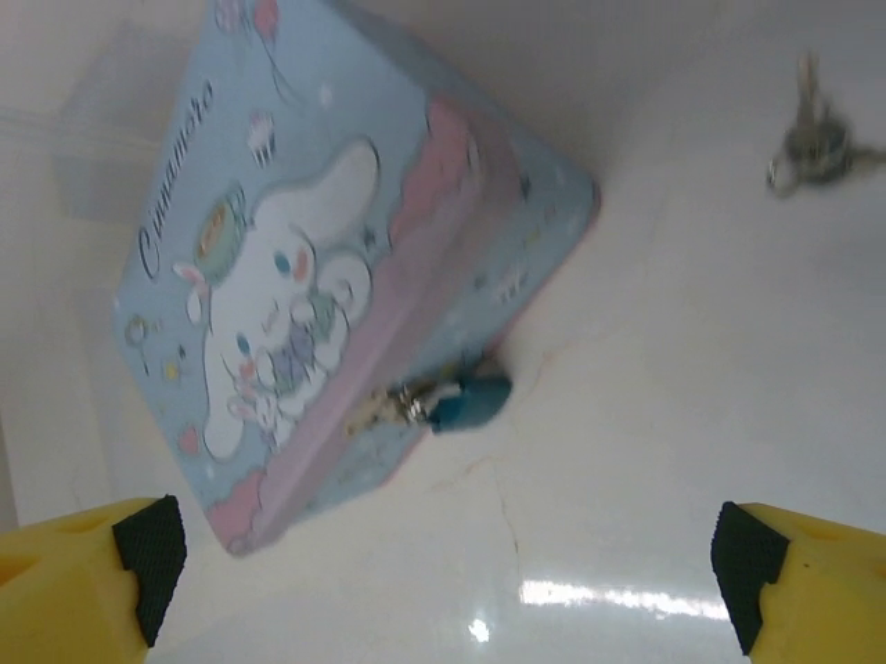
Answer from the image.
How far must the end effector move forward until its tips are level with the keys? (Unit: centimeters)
8.4 cm

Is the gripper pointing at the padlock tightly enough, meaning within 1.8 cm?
No

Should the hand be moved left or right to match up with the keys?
Right

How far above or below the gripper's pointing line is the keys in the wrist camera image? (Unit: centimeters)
5.2 cm up

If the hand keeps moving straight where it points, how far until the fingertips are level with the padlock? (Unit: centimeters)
8.9 cm

